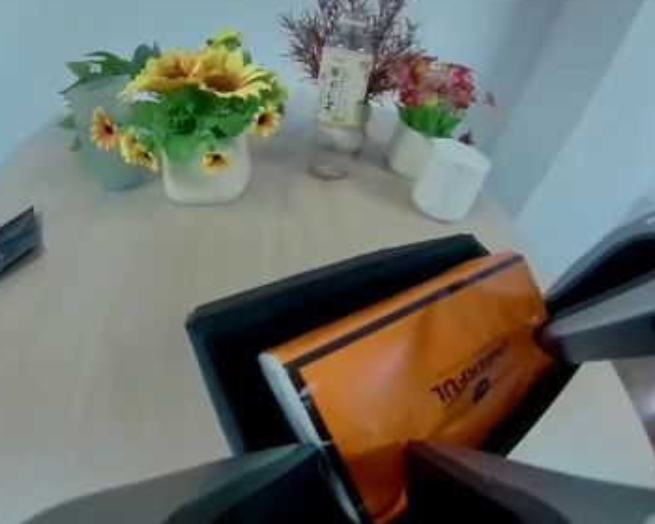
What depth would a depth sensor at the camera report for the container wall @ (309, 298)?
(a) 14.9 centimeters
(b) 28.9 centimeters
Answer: (a)
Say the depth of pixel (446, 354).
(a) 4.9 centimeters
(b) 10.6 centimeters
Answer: (b)
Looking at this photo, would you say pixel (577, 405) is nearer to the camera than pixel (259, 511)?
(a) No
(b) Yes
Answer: (a)
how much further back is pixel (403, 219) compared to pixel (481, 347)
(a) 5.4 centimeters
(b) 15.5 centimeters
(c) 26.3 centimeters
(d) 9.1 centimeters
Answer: (c)
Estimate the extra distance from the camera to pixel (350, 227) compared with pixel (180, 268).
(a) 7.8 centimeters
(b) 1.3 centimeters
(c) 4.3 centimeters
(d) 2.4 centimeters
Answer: (a)
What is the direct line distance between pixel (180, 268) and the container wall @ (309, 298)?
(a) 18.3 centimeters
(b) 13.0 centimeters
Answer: (a)
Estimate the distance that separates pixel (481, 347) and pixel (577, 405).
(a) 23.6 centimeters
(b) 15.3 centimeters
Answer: (a)
